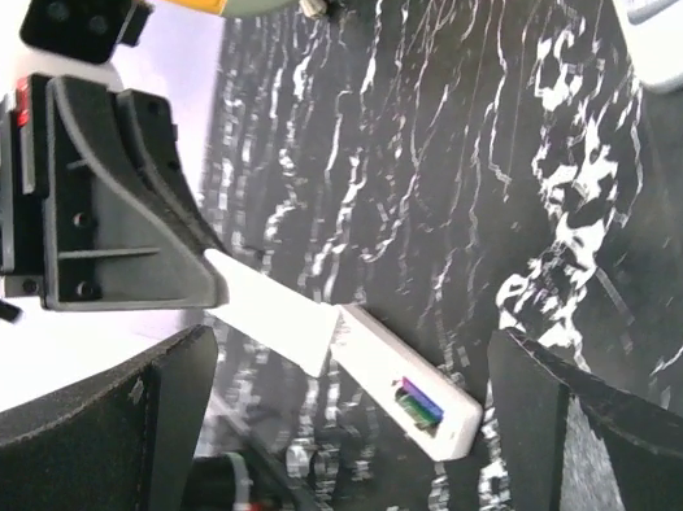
The forward offset of the white remote @ (x=429, y=407) from the gripper's fingertips along the approach axis is 6.8 centimeters.
The horizontal offset in the image from the tool tip to the white remote @ (x=429, y=407) is 3.8 centimeters right.
